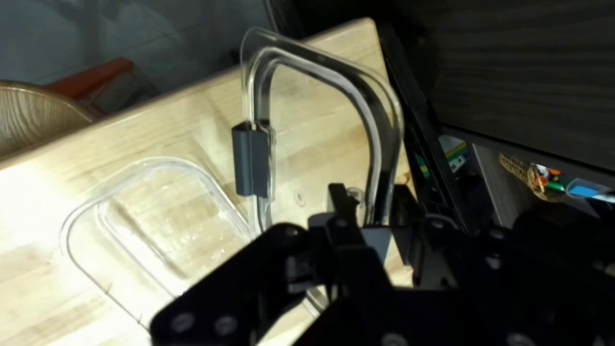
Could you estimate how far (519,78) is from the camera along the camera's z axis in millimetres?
504

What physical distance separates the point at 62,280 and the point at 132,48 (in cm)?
96.8

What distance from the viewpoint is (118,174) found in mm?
318

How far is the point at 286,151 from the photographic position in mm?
356

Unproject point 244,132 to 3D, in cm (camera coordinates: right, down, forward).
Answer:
(-4.4, -2.8, 24.1)

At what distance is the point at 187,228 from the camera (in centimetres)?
35.2

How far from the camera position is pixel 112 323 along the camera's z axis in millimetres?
361

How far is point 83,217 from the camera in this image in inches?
12.62

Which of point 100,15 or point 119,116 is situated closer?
point 119,116

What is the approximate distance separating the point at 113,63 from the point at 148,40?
13.5 cm

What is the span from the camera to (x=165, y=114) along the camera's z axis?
0.313m

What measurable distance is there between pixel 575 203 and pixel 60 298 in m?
0.932

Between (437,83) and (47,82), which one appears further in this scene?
(47,82)

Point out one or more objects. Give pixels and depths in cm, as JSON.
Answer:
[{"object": "lid", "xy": [322, 129], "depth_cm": 35.9}]

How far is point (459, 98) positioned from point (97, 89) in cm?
81.2

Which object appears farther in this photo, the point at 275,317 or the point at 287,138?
the point at 287,138

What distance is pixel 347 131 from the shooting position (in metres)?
0.367

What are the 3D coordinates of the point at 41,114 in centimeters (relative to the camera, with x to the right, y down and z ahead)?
(-42.4, -9.3, 56.0)
